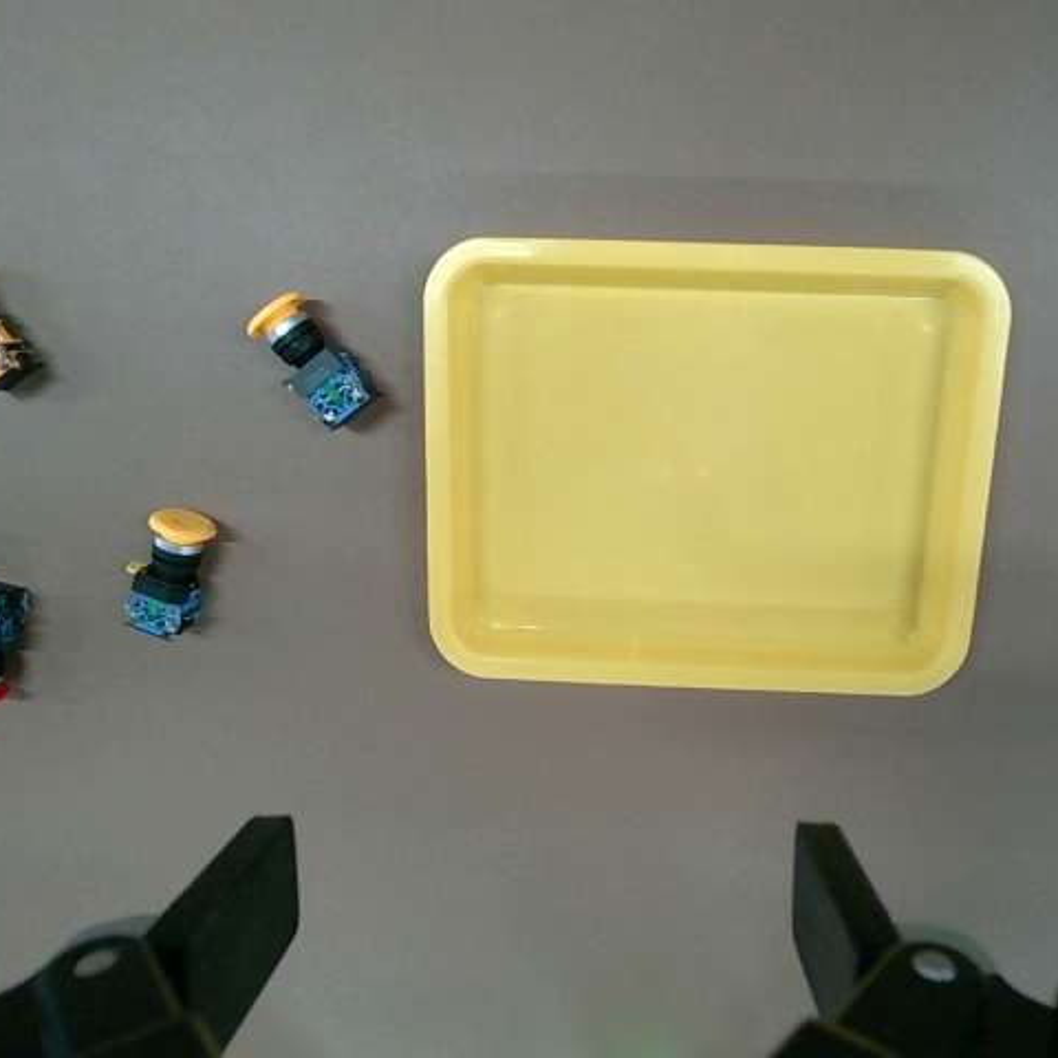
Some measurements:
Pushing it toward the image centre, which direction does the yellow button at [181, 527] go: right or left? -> right
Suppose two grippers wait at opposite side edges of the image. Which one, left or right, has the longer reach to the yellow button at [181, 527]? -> right
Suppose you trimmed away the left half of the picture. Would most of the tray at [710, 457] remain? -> yes
